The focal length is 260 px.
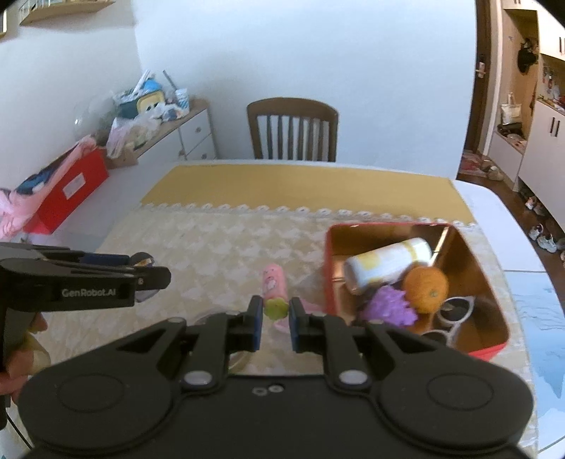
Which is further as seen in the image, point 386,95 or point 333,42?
point 386,95

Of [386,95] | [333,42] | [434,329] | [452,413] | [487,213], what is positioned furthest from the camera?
[386,95]

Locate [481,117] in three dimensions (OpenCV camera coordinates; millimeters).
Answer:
(2285, -1374, 2012)

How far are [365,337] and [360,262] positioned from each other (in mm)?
200

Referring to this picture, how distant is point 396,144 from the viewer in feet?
3.636

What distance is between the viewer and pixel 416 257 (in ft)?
0.904

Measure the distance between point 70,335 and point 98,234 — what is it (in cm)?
24.3

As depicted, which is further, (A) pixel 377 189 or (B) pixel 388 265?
(A) pixel 377 189

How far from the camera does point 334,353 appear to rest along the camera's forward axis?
6.8 centimetres

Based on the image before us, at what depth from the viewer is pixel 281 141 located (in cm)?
118.8

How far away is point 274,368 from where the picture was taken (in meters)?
0.246

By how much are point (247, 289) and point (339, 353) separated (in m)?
0.267

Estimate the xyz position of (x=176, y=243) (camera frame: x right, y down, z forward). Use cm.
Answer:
(-16.3, 0.3, 40.6)

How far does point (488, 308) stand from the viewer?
0.210 m

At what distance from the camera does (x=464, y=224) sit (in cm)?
37.7

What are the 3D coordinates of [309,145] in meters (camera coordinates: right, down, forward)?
(0.148, -0.421, 1.107)

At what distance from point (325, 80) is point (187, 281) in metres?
1.040

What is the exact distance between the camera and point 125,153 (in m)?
0.681

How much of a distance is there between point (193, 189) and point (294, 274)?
1.036 feet

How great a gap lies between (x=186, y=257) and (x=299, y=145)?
932 millimetres

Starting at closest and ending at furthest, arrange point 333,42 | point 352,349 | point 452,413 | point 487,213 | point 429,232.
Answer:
point 452,413, point 352,349, point 429,232, point 487,213, point 333,42

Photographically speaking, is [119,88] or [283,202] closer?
[283,202]

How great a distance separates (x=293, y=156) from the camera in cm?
121.1
